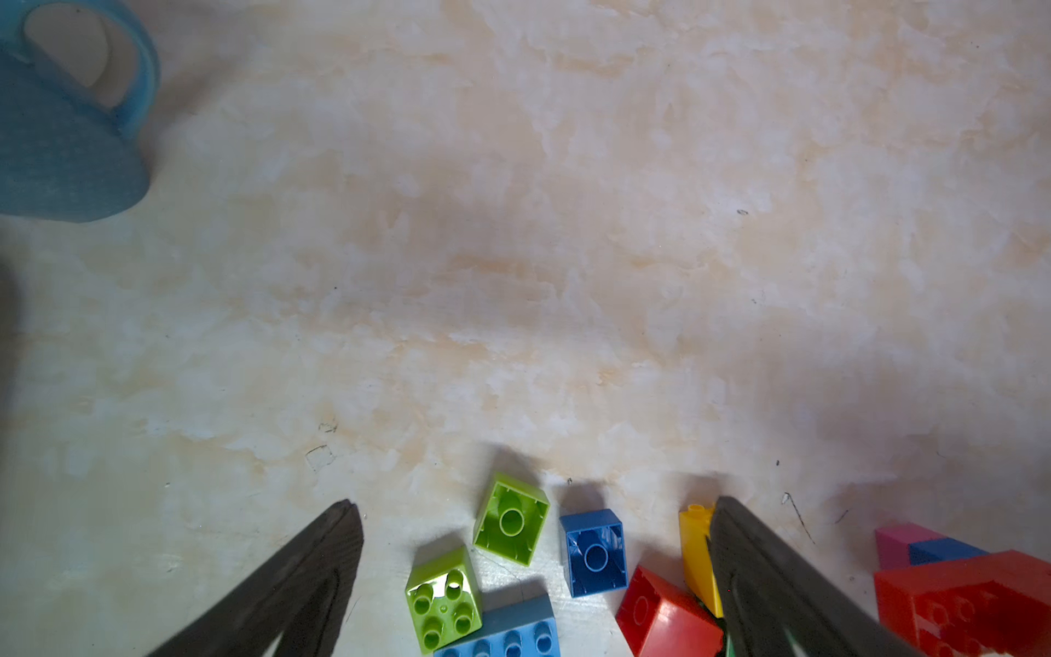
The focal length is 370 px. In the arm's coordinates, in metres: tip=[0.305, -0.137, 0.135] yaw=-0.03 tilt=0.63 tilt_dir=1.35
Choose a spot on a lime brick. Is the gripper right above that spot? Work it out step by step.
Lime brick: pixel (510, 519)
Spot straight below the gripper: (501, 439)
Offset right in the image: about 0.005 m
Offset up in the image: about -0.036 m
Image right, in the arm's axes = (cos(yaw), sin(yaw)) = (cos(-0.03), sin(-0.03)) = (1.000, -0.030)
Image up, in the arm's axes = (-sin(yaw), cos(yaw)) = (0.030, 1.000)
Move = offset right * image right + offset up * image up = 0.005 * (1.000, -0.030) + (-0.036) * (0.030, 1.000) = (0.004, -0.036) m
Target = tip + move = (0.305, -0.137) + (0.004, -0.036) = (0.309, -0.173) m
Length of the move = sqrt(0.004^2 + (-0.036)^2) = 0.036 m
Lined up (within 0.02 m)? 0.036 >= 0.02, so no
